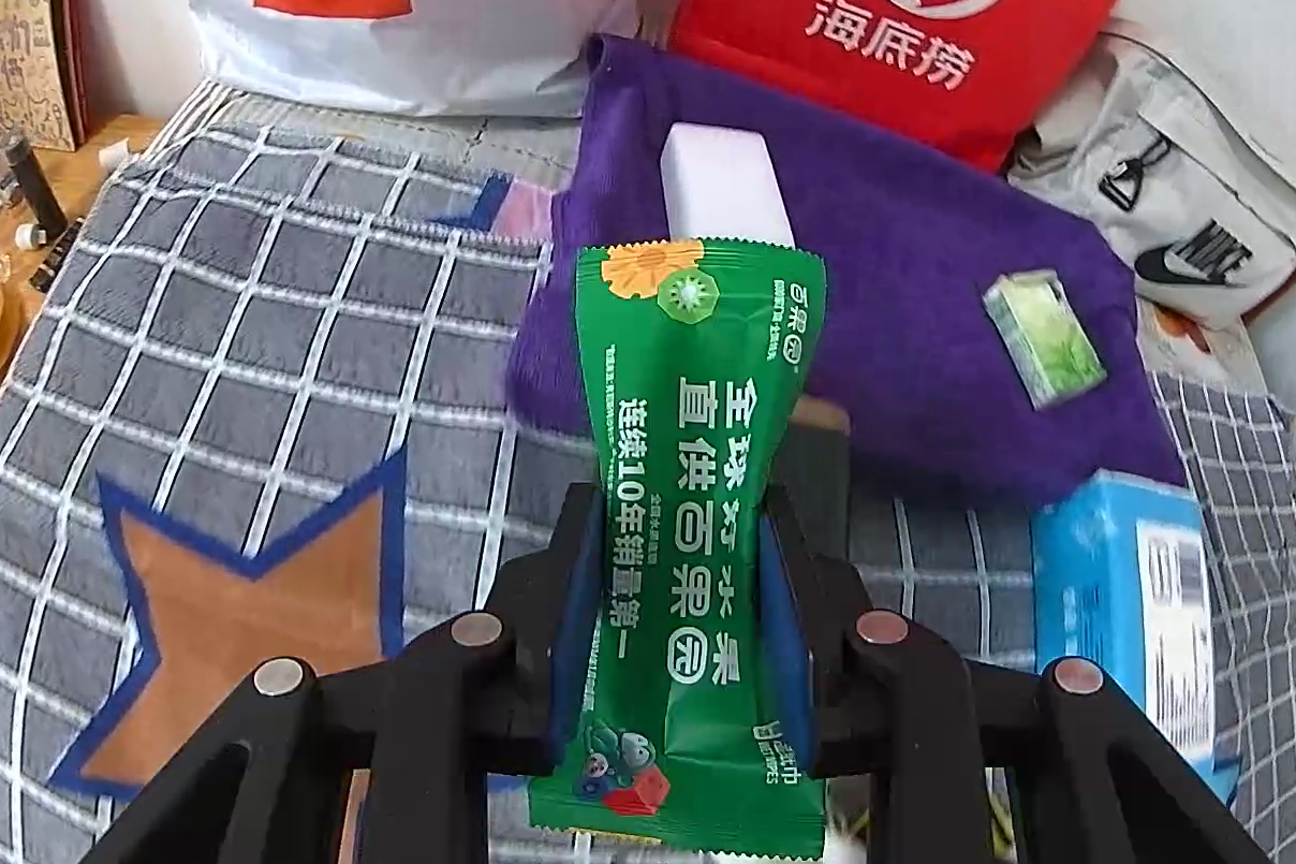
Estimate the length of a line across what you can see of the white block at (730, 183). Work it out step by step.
Real size ≈ 5.6 cm
Edge pixels: (662, 179), (778, 187)
Size in the image = √((778 - 662)² + (187 - 179)²) = 116 px
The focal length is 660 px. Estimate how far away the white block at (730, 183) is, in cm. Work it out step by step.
Depth = focal length · real size / size in the image = 660 · 5.6 / 116 = 31.9 cm
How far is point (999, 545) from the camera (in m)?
0.275
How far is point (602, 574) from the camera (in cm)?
10.8
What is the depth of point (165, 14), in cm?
40.0
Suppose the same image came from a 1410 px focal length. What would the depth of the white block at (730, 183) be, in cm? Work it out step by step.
Depth = focal length · real size / size in the image = 1410 · 5.6 / 116 = 68.1 cm
